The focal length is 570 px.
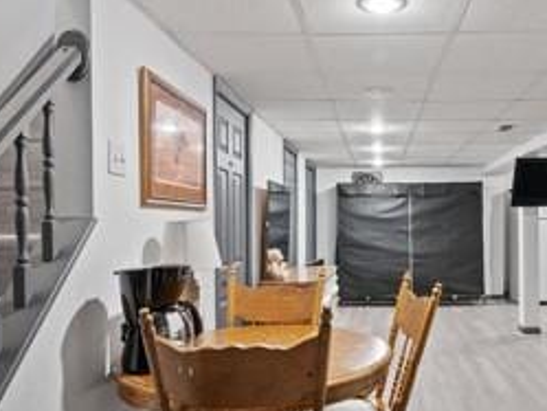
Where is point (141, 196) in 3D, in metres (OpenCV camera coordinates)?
(-0.51, -0.03, 2.50)

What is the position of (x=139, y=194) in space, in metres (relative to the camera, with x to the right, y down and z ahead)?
(-0.52, -0.04, 2.50)

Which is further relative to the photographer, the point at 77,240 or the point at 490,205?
the point at 490,205

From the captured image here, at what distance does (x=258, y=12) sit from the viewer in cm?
247

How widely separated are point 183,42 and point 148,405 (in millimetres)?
1833

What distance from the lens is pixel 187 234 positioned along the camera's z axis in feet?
8.75

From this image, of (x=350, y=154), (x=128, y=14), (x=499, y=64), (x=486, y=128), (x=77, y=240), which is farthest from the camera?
(x=350, y=154)

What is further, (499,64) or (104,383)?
(499,64)

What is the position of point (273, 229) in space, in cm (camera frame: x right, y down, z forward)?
(4, 22, 525)

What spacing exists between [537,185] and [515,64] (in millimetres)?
3062

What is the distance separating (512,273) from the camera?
343 inches

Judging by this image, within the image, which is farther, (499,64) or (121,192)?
(499,64)

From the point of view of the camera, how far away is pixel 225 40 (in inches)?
115

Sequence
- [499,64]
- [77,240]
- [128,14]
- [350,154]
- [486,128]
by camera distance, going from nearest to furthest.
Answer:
1. [77,240]
2. [128,14]
3. [499,64]
4. [486,128]
5. [350,154]

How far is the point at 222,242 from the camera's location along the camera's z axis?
12.3 feet

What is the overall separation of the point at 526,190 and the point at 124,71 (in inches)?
184

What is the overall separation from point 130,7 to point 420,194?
23.6ft

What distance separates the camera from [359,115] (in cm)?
482

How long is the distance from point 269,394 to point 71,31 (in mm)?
1443

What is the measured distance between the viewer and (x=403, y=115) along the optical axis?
4.71m

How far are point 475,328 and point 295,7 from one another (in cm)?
532

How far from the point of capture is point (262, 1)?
2352 mm

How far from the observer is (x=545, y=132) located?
207 inches
